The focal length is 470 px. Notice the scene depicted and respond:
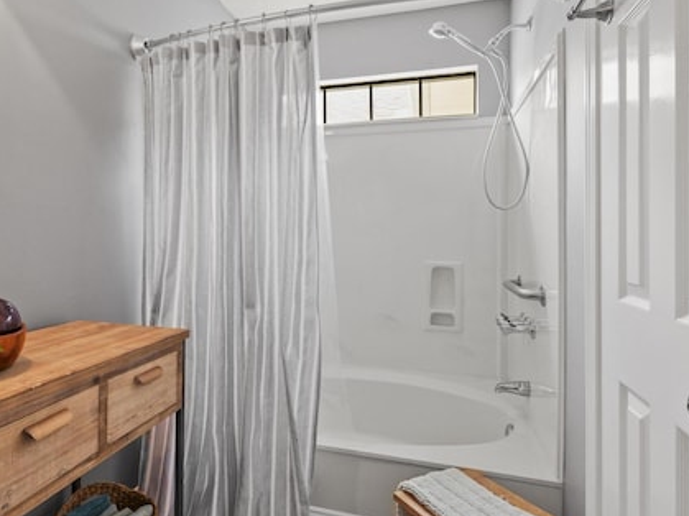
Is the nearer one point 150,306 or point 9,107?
point 9,107

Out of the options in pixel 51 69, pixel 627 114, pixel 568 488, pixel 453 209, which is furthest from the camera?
pixel 453 209

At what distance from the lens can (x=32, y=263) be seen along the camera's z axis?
4.38ft

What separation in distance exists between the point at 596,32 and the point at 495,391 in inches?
65.2

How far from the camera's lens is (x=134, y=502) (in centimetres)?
151

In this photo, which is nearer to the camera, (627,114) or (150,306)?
(627,114)

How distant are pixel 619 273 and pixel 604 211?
164 mm

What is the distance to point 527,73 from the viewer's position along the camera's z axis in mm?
2239

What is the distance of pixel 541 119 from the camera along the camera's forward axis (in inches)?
76.5

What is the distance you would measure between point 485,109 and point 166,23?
188 centimetres

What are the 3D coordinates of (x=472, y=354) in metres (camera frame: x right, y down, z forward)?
(0.68, 0.52, 2.74)

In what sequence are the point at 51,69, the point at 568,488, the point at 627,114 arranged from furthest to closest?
1. the point at 568,488
2. the point at 51,69
3. the point at 627,114

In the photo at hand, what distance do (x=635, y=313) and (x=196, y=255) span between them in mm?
1301

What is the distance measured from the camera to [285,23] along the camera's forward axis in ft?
5.31

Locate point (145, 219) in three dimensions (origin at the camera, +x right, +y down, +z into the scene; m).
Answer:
(-0.77, -0.15, 1.73)

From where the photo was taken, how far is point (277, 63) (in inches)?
63.0

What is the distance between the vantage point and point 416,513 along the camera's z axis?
1.43m

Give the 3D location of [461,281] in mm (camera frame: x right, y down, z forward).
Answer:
(635, 123, 2761)

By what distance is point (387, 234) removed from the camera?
2824 millimetres

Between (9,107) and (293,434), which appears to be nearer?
(9,107)

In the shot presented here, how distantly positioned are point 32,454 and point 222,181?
1.04 m

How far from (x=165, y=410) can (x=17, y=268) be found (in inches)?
23.7

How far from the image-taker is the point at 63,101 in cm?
143
